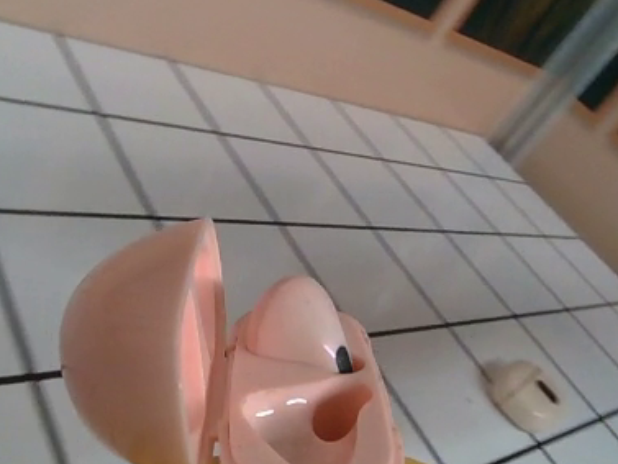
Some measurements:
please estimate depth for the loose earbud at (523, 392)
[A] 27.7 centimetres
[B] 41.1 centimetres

[B] 41.1 centimetres

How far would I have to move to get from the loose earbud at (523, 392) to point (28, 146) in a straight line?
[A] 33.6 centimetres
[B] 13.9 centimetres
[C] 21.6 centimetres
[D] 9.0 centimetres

[A] 33.6 centimetres

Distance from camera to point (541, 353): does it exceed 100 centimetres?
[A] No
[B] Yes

[A] No

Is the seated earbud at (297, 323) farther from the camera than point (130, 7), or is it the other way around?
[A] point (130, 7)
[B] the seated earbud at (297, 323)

[A] point (130, 7)

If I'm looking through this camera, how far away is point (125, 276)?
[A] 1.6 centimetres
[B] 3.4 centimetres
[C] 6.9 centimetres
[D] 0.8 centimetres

[C] 6.9 centimetres

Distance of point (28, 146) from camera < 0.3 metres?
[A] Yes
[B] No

[B] No

